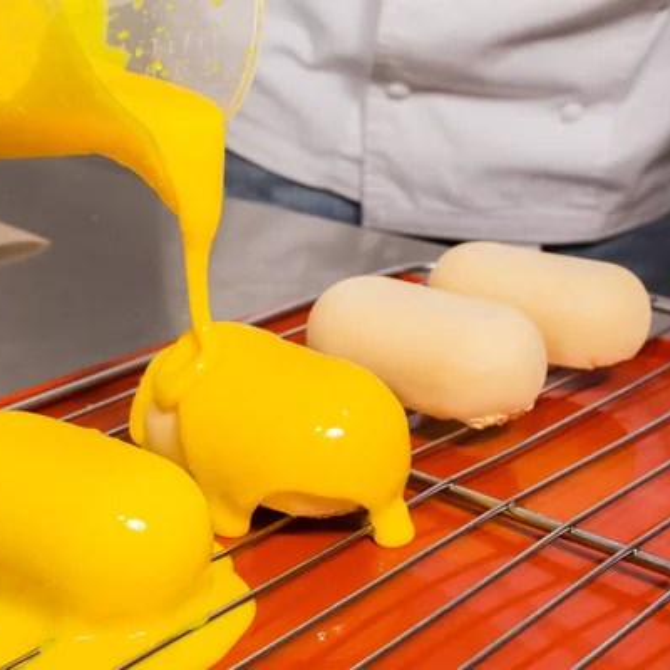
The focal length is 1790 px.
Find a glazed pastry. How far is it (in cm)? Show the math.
Position in the image: (278, 432)
Opposite edges: (141, 382), (406, 479)
Size in pixels = √((406 − 141)² + (479 − 382)²) = 282 px
Physical size ≈ 7.5 cm
Depth = focal length × physical size / size in pixels = 1790 × 7.5 / 282 = 47.6 cm
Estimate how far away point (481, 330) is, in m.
0.514
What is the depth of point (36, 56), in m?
0.442
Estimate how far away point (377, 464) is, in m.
0.469
